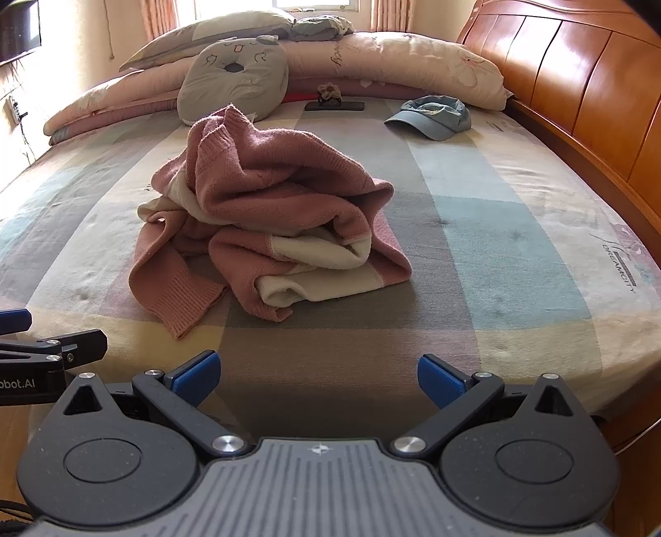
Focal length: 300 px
Pixel x=504, y=120 is how far from pixel x=436, y=132? Give it in cm. Just the number.
43.5
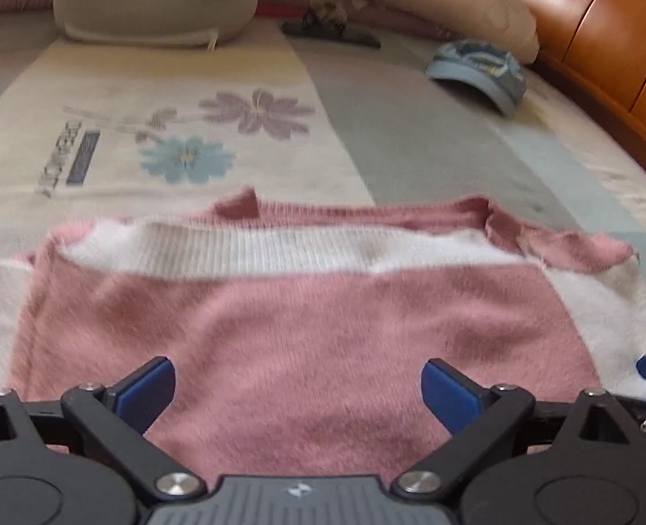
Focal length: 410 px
Pixel x=472, y=262 is how far from pixel x=317, y=302? Give it in cm. Just the number.
10.6
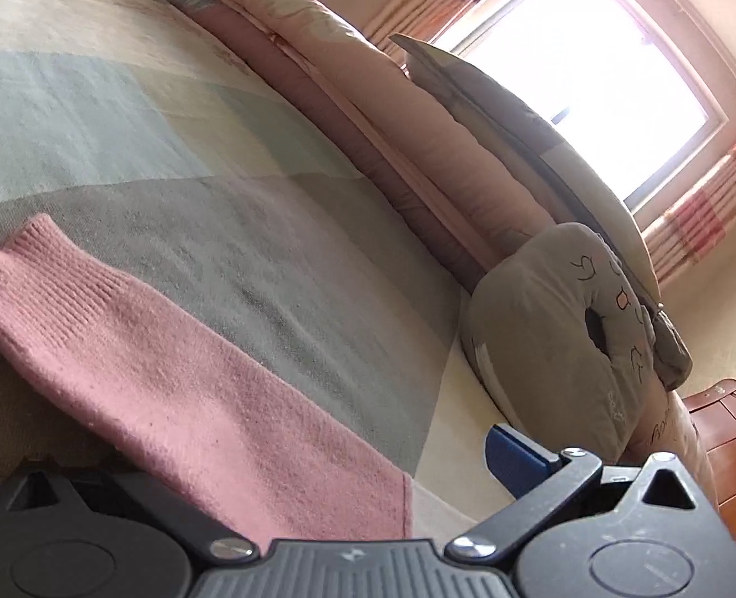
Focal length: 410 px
Pixel x=671, y=184 is how far from pixel x=24, y=393? Give it in cm. Just the number.
273.3
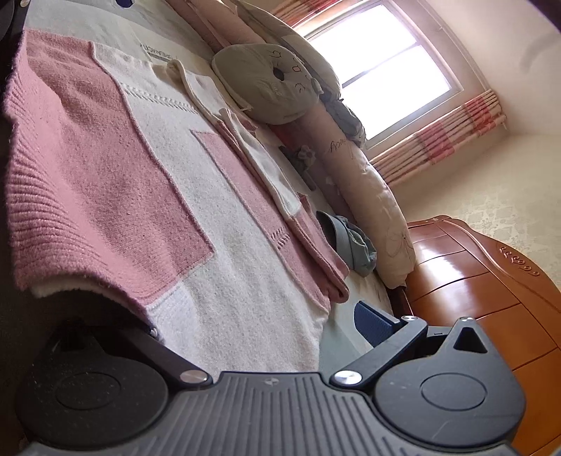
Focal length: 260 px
Pixel x=258, y=313 is how far from pixel x=489, y=275? Give it in cm. Just the number.
107.1
